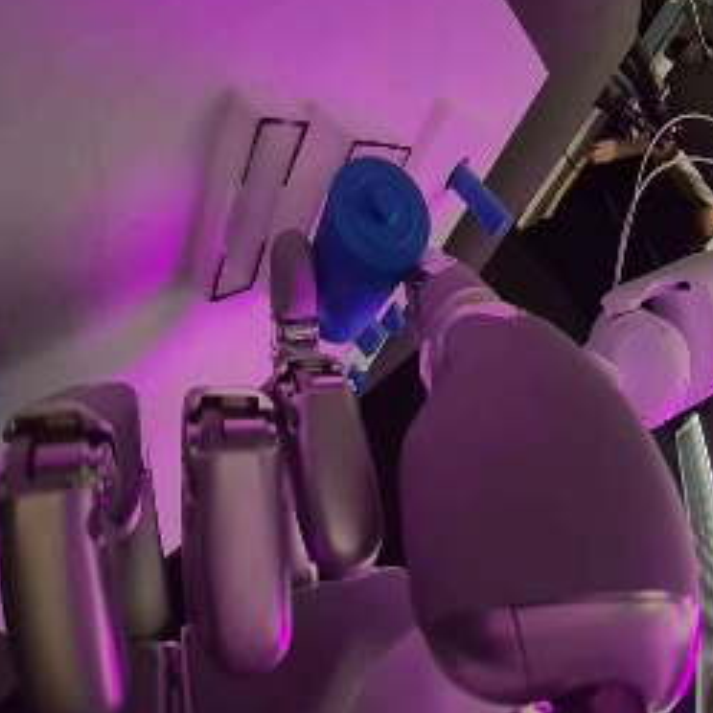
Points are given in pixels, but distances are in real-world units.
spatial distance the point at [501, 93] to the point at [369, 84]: 14 cm.
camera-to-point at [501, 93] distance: 22 cm.
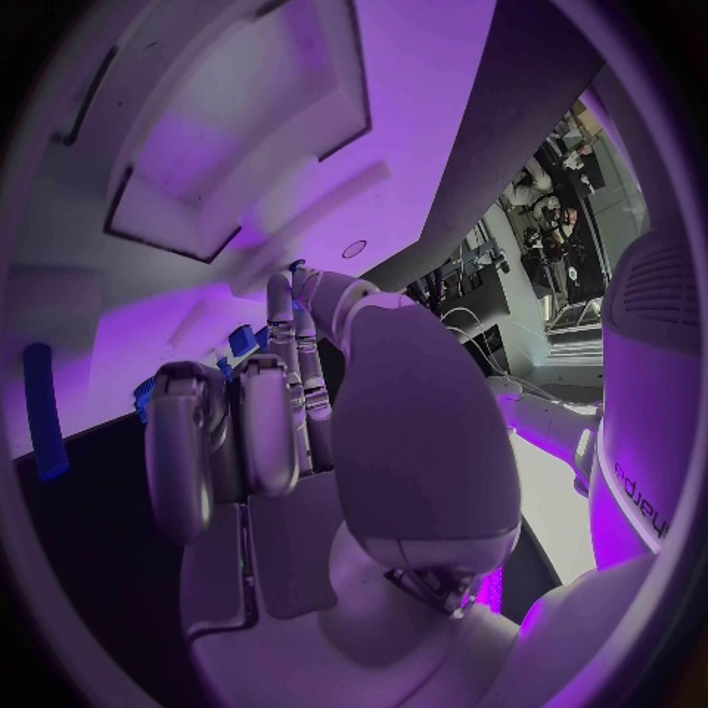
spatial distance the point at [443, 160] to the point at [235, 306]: 17 cm.
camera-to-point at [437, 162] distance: 10 cm.
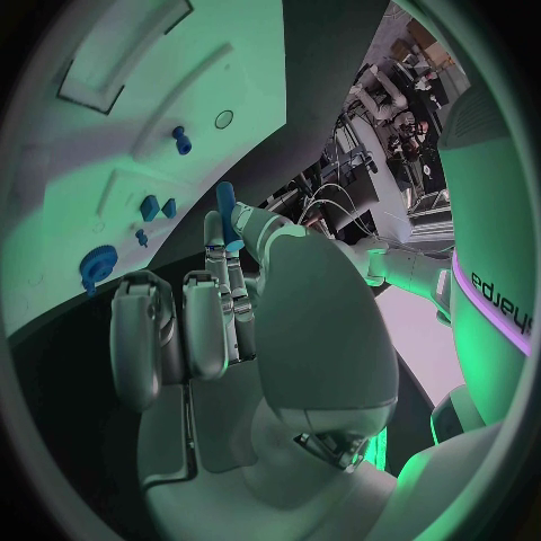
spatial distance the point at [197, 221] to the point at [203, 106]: 27 cm.
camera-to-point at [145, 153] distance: 10 cm.
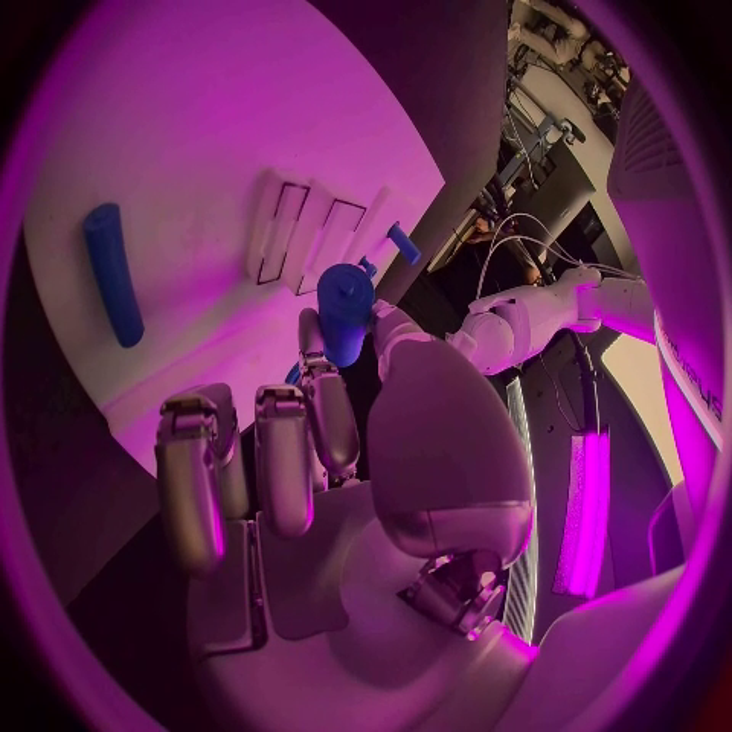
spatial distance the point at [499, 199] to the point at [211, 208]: 84 cm.
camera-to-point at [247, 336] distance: 16 cm.
